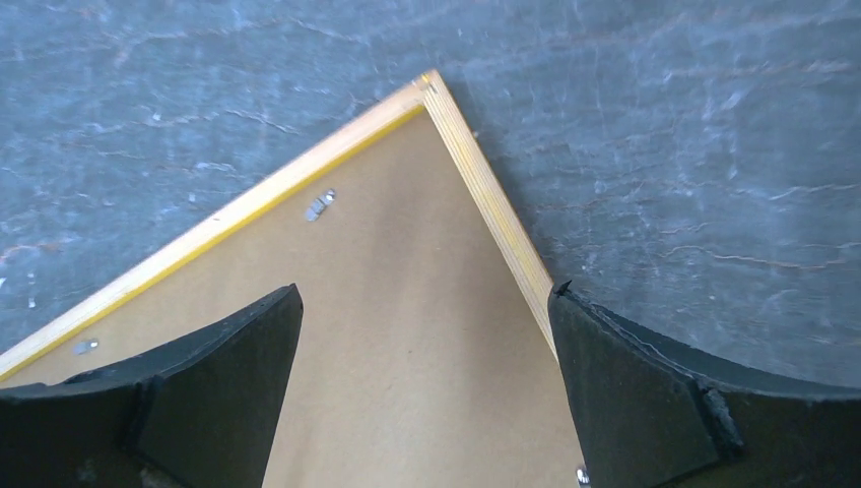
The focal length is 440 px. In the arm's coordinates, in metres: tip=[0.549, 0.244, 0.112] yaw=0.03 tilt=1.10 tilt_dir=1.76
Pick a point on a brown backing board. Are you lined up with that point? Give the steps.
Brown backing board: pixel (425, 406)
Spot straight below the gripper: (477, 307)
Error right in the image ≈ -0.031 m
Error up in the image ≈ -0.053 m
Image right, in the arm's axes = (cos(yaw), sin(yaw)) = (cos(0.03), sin(0.03)) = (1.000, 0.030)
Image up, in the arm's axes = (-sin(yaw), cos(yaw)) = (-0.030, 1.000)
Move = error right × image right + error up × image up = -0.031 × (1.000, 0.030) + (-0.053) × (-0.030, 1.000) = (-0.029, -0.054) m
Goal = tip + move = (0.549, 0.244) + (-0.029, -0.054) = (0.520, 0.190) m
Length of the move = √((-0.029)² + (-0.054)²) = 0.061 m
Lined up (within 0.02 m)? 0.061 ≥ 0.02, so no
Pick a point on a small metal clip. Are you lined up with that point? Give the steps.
Small metal clip: pixel (324, 200)
Spot straight below the gripper: (477, 307)
Error right in the image ≈ -0.096 m
Error up in the image ≈ 0.068 m
Image right, in the arm's axes = (cos(yaw), sin(yaw)) = (cos(0.03), sin(0.03)) = (1.000, 0.030)
Image up, in the arm's axes = (-sin(yaw), cos(yaw)) = (-0.030, 1.000)
Move = error right × image right + error up × image up = -0.096 × (1.000, 0.030) + 0.068 × (-0.030, 1.000) = (-0.098, 0.065) m
Goal = tip + move = (0.549, 0.244) + (-0.098, 0.065) = (0.451, 0.309) m
Length of the move = √((-0.098)² + 0.065²) = 0.118 m
Lined up (within 0.02 m)? 0.118 ≥ 0.02, so no
